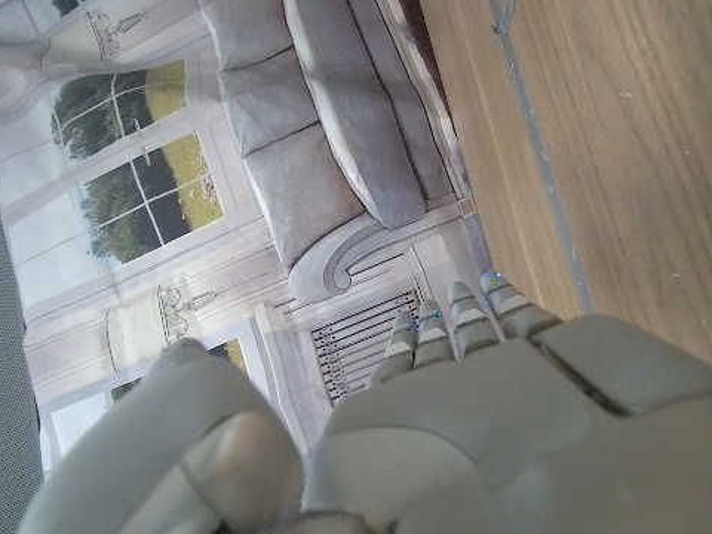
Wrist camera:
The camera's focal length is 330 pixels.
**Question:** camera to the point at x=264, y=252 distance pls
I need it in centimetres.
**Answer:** The depth is 57.6 cm.

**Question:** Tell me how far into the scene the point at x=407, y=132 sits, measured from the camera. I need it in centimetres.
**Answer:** Roughly 55.3 cm from the viewpoint.

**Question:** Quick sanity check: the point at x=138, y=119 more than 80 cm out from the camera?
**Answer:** no

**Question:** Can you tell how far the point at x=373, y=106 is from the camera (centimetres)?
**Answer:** Somewhere near 56.4 cm.

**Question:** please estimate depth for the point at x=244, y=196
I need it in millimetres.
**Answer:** It's about 584 mm away.

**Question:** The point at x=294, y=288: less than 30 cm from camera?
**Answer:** no

